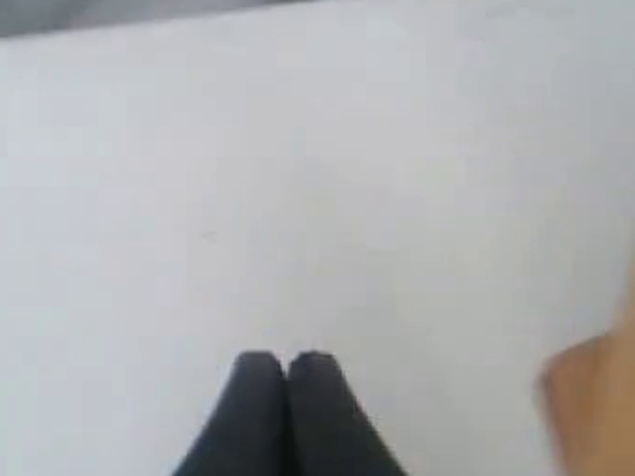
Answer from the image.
Input: the depth at the surface at 208,223? Write numbers in words.
Output: forty-six centimetres
Input: In this picture, how far from the camera is the surface at 557,208? Write numbers in words.
Output: fifty-two centimetres
Input: Camera distance of the surface at 4,465? Write numbers in words.
Output: thirty-nine centimetres
